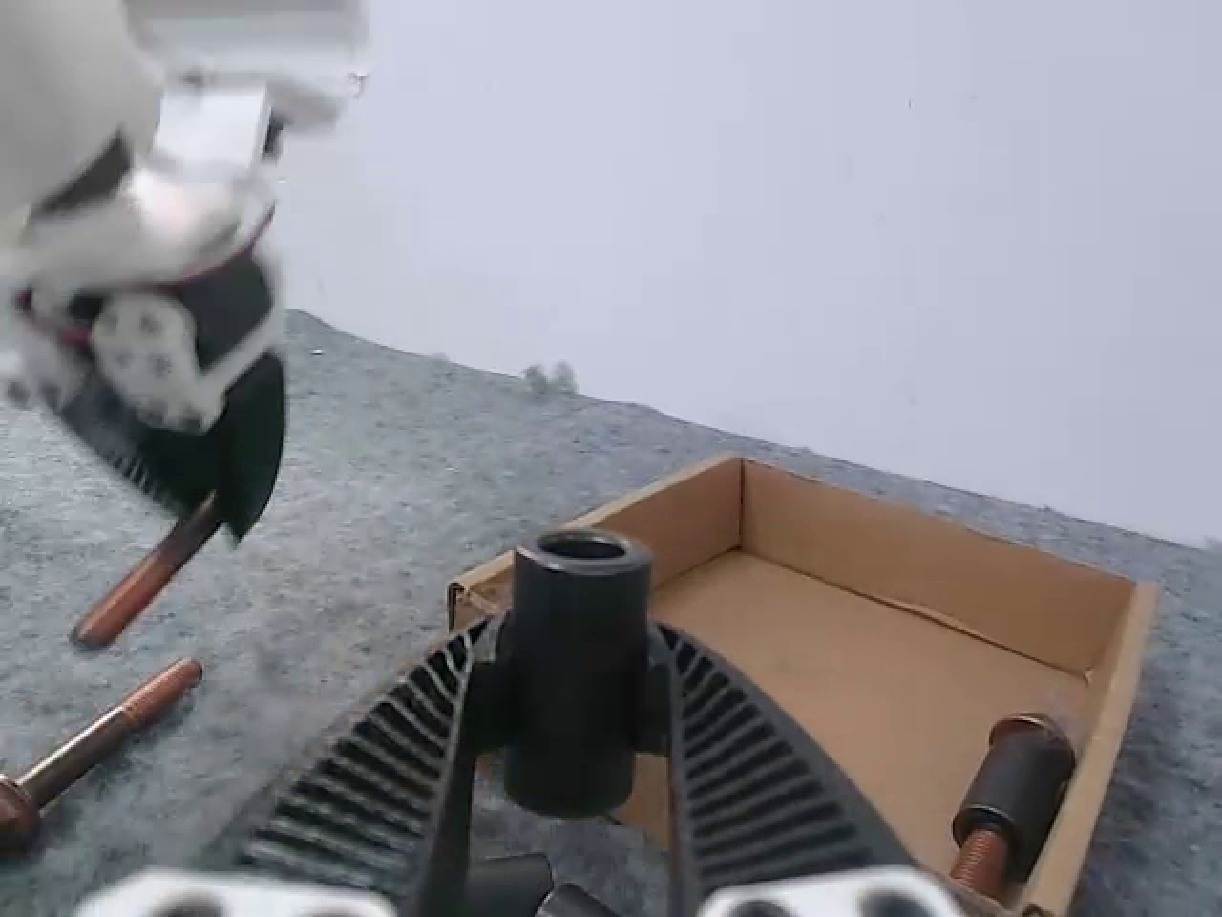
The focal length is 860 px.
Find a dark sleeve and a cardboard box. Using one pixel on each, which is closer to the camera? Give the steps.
Dark sleeve: at (575, 717), depth ≈ 11.0 cm
Cardboard box: at (917, 554), depth ≈ 30.7 cm
Depths: 11.0 < 30.7
Closer to the camera: dark sleeve
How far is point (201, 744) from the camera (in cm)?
24.1
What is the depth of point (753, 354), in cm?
47.0
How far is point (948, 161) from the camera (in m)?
0.39
